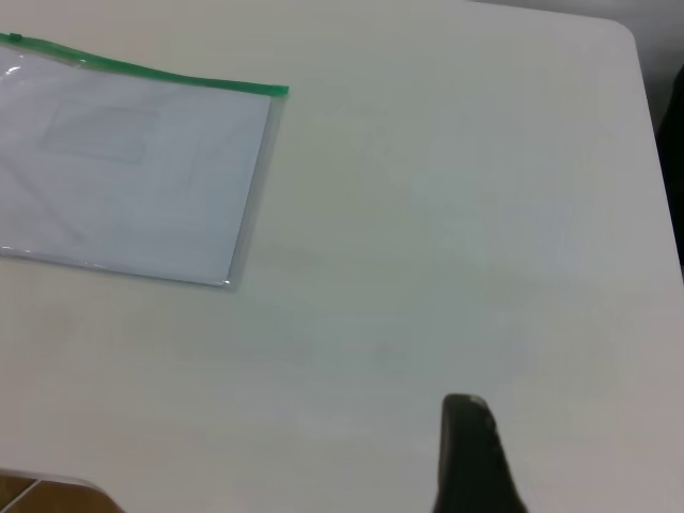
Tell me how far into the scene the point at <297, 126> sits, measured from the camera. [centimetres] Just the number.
61.8
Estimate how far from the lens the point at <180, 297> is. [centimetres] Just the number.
51.4
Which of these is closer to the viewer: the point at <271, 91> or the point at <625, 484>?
point at <625, 484>
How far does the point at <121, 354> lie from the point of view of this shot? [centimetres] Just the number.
48.7
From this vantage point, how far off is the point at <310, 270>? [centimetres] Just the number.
53.5
